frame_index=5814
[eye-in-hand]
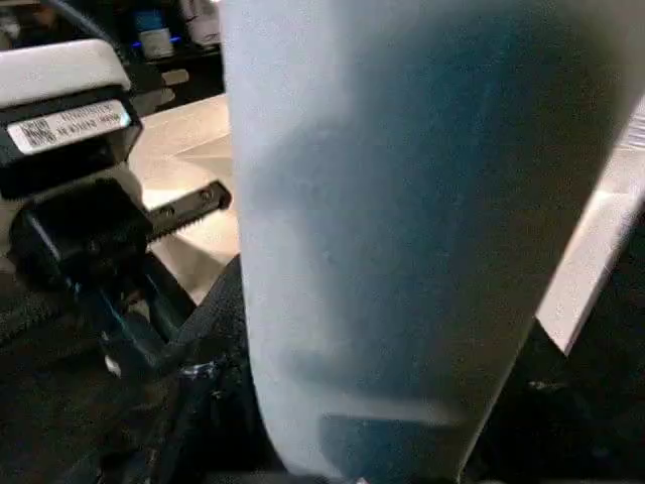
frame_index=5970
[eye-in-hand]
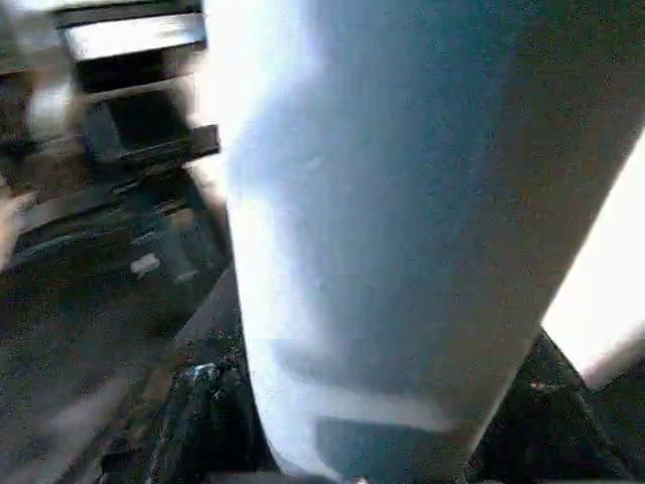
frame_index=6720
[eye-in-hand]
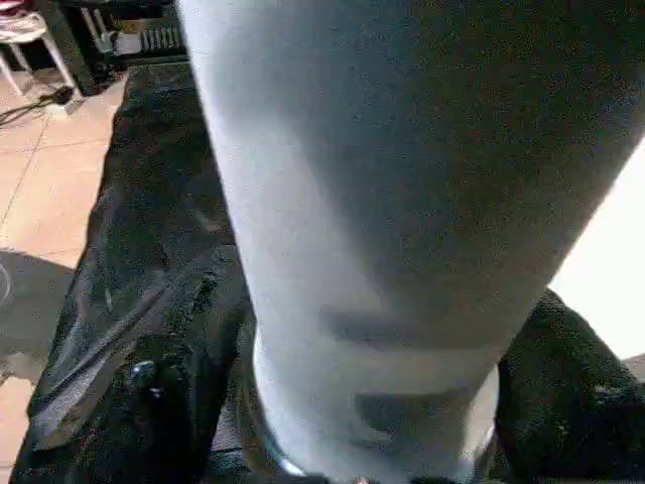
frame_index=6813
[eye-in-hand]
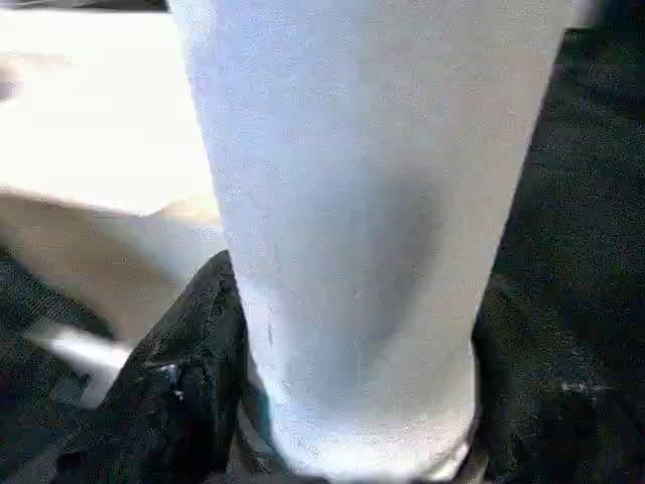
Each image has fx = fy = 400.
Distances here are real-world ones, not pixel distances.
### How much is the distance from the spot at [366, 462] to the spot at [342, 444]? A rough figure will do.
6 mm.

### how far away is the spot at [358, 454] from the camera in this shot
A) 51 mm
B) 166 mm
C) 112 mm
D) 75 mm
D)

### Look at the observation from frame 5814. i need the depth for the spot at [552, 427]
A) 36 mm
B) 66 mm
B)

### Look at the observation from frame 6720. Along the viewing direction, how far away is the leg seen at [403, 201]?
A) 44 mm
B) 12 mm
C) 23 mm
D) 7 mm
A)

